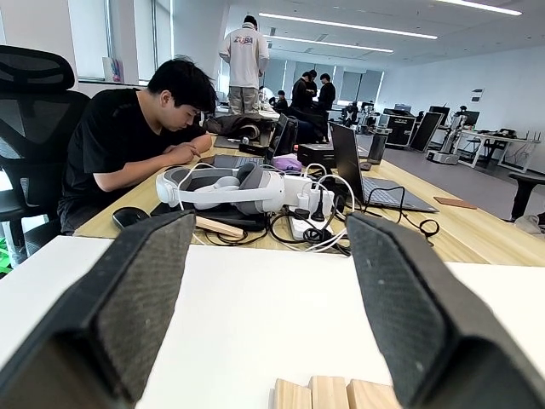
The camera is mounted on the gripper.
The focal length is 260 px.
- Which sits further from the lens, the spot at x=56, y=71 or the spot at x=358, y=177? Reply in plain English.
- When the spot at x=358, y=177 and the spot at x=56, y=71 are compared by camera distance, the farther is the spot at x=56, y=71.
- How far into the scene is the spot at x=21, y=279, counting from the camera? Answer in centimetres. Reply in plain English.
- The depth of the spot at x=21, y=279 is 38.0 centimeters.
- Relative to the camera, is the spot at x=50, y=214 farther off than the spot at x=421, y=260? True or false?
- true
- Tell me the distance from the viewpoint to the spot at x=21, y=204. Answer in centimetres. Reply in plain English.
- The camera is separated from the spot at x=21, y=204 by 92.4 centimeters.
